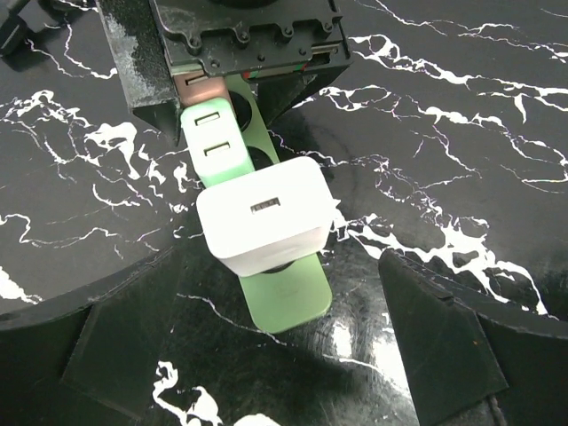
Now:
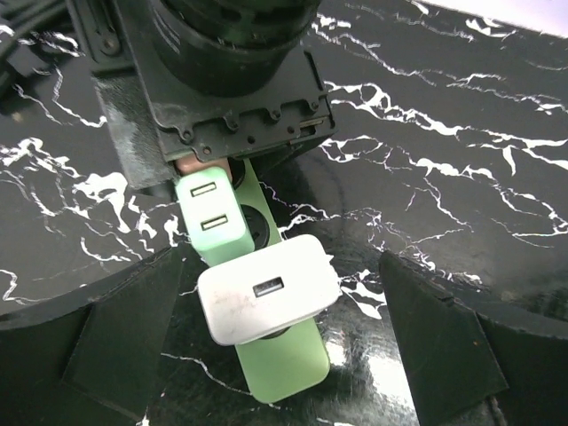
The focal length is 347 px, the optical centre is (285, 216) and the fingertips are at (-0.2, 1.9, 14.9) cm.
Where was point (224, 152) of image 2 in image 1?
[233, 67]
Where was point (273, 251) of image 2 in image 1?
[271, 172]
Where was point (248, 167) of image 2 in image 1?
[254, 111]
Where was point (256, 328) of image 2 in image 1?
[253, 245]
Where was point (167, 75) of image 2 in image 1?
out of view
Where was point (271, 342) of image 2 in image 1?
[274, 276]
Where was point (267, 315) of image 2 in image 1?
[263, 231]
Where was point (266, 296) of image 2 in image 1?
[262, 213]
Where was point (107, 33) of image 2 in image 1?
out of view
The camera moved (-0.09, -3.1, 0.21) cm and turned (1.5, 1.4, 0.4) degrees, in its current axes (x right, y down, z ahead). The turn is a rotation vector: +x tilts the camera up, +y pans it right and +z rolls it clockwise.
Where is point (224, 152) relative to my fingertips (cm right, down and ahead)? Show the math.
In image 1: (233, 67)
Lens distortion: small
Without the rotation = (233, 67) rotated by (-1.5, -1.4, -0.4) degrees = (224, 77)
Parallax in y = 77 - 152 = -75 px
Pixels from centre = 77 - 216 = -139 px
Depth = (focal length * move down - pixels from centre * move ahead) / parallax = (347 * (-3.1) - (-139) * 0.21) / (-75) = (-1075.7 - (-29.19)) / (-75) = -1046.51 / (-75) = 14.0 cm
Right of the camera = (x - centre x) * depth / focal length = (224 - 285) * 14.0 / 347 = -2.5 cm
Down from the camera = (y - centre y) * depth / focal length = (152 - 216) * 14.0 / 347 = -2.6 cm
Offset = (right, down, depth) - fingertips = (-2.5, -2.6, 14.0) - (-0.2, 1.9, 14.9) = (-2.3, -4.5, -0.9) cm
Between the fingers? no
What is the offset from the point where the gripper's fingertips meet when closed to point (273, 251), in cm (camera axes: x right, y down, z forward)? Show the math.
In image 1: (271, 172)
Lens distortion: small
Without the rotation = (271, 172) rotated by (-1.5, -1.4, -0.4) degrees = (262, 181)
Parallax in y = 181 - 251 = -70 px
Pixels from centre = 181 - 216 = -35 px
Depth = (focal length * move down - pixels from centre * move ahead) / parallax = (347 * (-3.1) - (-35) * 0.21) / (-70) = (-1075.7 - (-7.35)) / (-70) = -1068.35 / (-70) = 15.3 cm
Right of the camera = (x - centre x) * depth / focal length = (273 - 285) * 15.3 / 347 = -0.5 cm
Down from the camera = (y - centre y) * depth / focal length = (251 - 216) * 15.3 / 347 = 1.5 cm
Offset = (right, down, depth) - fingertips = (-0.5, 1.5, 15.3) - (-0.2, 1.9, 14.9) = (-0.3, -0.4, 0.4) cm
Between the fingers? maybe
